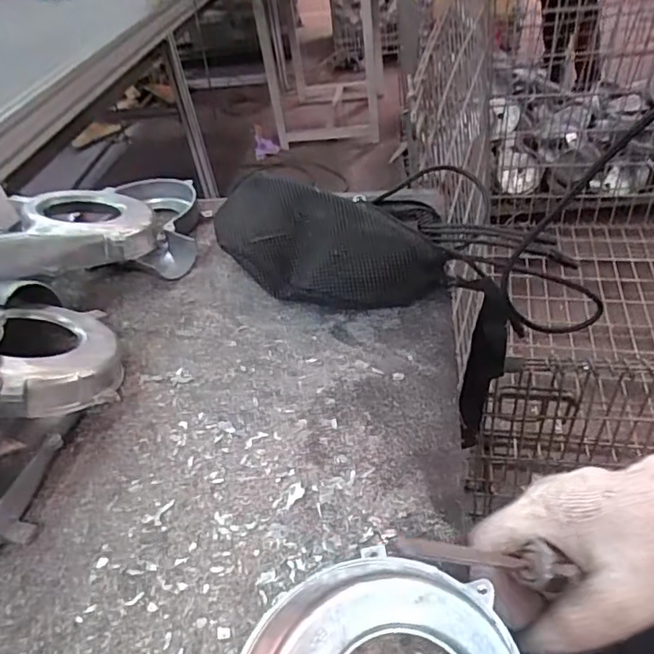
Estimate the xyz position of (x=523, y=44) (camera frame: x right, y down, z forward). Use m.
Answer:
(0.557, -0.792, 1.581)

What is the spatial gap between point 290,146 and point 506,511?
2.541m

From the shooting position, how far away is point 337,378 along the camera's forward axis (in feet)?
1.523

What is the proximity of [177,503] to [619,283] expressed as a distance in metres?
1.426

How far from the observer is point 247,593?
327 millimetres

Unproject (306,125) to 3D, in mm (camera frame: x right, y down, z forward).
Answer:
(-98, -965, 2719)

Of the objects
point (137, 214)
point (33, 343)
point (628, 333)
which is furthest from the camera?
point (628, 333)

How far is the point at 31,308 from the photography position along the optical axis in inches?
19.83

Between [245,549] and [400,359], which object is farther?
[400,359]

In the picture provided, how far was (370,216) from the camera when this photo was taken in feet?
1.772

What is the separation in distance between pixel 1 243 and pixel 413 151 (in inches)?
71.56

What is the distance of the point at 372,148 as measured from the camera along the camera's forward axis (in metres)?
2.507

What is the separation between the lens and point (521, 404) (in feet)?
2.885

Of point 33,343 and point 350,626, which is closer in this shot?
point 350,626

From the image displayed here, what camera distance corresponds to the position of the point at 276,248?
55.9 cm

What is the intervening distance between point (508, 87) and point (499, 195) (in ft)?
0.983

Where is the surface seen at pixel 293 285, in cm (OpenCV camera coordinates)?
(-3.3, -3.9, 53.7)

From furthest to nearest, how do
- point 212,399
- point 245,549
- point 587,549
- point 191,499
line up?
point 212,399 → point 191,499 → point 245,549 → point 587,549

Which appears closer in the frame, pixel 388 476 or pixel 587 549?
pixel 587 549

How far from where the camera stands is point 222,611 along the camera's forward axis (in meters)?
0.321

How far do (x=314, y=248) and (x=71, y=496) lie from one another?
0.307 metres

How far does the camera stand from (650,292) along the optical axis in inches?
55.65

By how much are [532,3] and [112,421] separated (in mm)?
1564
